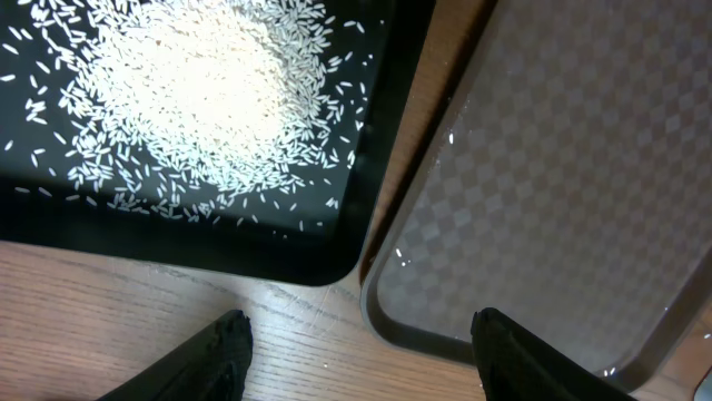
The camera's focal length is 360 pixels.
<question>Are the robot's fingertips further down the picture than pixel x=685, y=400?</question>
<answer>no</answer>
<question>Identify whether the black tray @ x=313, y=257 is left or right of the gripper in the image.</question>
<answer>left</answer>
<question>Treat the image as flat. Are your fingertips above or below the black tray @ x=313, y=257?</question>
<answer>below</answer>
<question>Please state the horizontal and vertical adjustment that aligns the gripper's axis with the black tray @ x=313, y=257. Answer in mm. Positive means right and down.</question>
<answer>(-29, 64)</answer>
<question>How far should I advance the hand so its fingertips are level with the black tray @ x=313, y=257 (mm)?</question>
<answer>124</answer>
